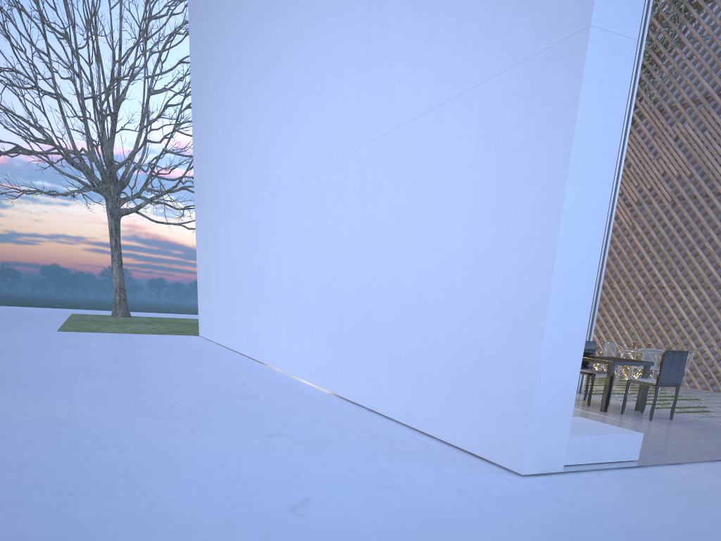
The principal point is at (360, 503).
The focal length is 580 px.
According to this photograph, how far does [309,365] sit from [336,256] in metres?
0.86

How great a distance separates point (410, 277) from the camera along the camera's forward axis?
2.79 m

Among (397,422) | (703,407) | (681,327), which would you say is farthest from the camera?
(681,327)

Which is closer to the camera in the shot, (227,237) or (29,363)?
(29,363)

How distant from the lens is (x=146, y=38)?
10227mm

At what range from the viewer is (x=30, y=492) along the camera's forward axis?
170 centimetres

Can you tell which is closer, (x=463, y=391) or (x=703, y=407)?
(x=463, y=391)

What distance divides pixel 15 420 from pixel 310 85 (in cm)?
290

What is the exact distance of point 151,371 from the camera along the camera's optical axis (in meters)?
4.47

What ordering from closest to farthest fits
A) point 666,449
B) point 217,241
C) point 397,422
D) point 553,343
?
1. point 553,343
2. point 666,449
3. point 397,422
4. point 217,241

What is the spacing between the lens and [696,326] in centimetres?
543

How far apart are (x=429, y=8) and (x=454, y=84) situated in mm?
429

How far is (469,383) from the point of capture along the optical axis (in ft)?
7.92

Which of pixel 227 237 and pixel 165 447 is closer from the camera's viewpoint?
pixel 165 447

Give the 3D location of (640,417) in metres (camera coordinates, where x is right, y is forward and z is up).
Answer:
(1.74, 3.60, 0.53)

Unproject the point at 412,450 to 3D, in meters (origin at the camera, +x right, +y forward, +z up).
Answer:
(0.22, 2.47, 0.23)

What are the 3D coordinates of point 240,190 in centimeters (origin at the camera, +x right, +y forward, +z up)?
(-118, 569, 307)

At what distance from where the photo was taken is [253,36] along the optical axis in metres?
4.87

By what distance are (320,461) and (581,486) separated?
964 mm

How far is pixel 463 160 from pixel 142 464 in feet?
5.70

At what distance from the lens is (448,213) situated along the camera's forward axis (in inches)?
96.6

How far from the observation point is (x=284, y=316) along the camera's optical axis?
471 cm

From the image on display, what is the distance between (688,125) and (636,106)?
71 centimetres
